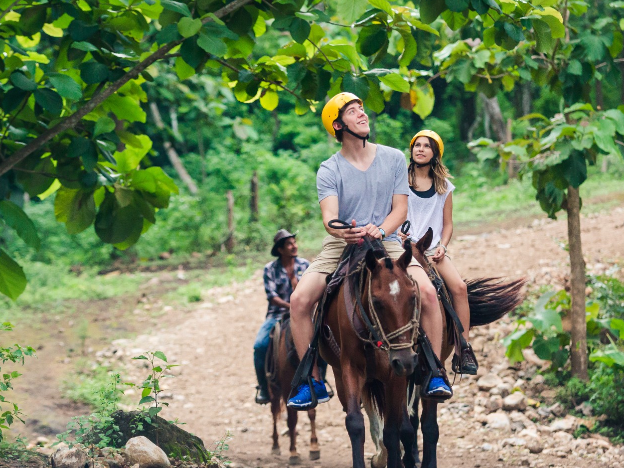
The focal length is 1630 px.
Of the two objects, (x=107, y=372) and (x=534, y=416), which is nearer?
(x=534, y=416)

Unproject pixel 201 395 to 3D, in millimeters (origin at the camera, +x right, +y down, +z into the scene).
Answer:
(-1473, 2162, 21731)

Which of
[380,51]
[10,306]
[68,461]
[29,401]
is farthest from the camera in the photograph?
[10,306]

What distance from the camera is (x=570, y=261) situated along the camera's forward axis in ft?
53.6

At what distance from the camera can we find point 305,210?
3932 centimetres

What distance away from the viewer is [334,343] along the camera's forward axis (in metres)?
10.3

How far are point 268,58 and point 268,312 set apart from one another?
4.11m

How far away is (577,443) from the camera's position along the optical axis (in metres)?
14.6

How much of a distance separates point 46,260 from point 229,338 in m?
19.1

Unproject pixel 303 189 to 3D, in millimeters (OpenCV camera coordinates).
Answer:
(-218, -1187, 43104)

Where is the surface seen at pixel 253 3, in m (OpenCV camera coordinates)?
(-0.41, -1.60, 11.28)

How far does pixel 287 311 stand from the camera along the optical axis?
15.8 metres

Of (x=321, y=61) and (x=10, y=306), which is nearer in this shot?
(x=321, y=61)

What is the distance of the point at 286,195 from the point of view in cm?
4001

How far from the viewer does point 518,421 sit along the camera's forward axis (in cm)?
1615

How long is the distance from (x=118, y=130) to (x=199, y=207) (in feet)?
87.1

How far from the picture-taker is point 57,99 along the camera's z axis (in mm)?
12010

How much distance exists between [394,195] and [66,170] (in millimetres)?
3619

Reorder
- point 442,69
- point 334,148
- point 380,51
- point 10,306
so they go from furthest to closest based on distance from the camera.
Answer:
point 334,148, point 10,306, point 442,69, point 380,51

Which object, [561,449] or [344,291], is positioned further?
[561,449]

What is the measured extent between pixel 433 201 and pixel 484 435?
15.8ft

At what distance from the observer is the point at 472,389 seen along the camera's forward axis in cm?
1853

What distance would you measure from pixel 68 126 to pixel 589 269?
37.0 feet
